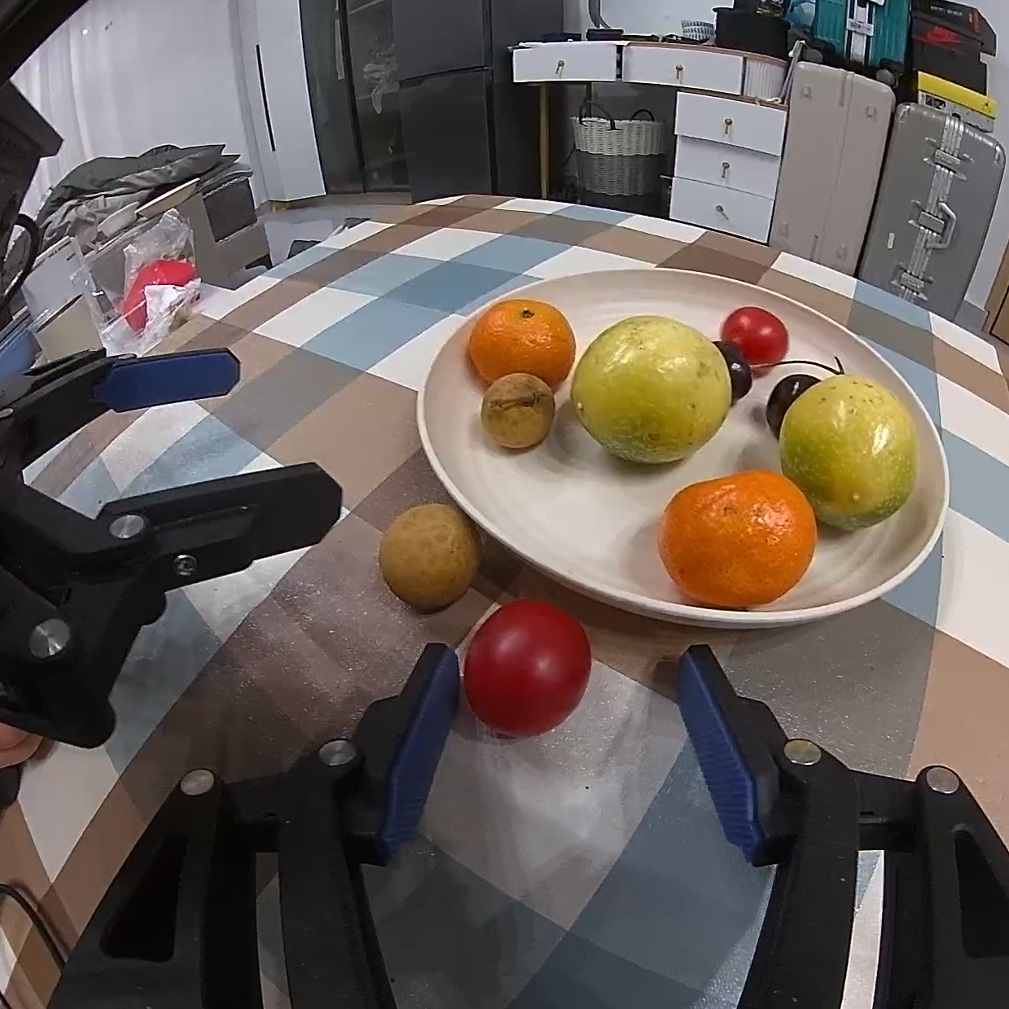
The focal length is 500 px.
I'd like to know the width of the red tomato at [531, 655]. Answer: 1.2 inches
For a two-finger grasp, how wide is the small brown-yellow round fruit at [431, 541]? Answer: 1.2 inches
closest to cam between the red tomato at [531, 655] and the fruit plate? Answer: the red tomato
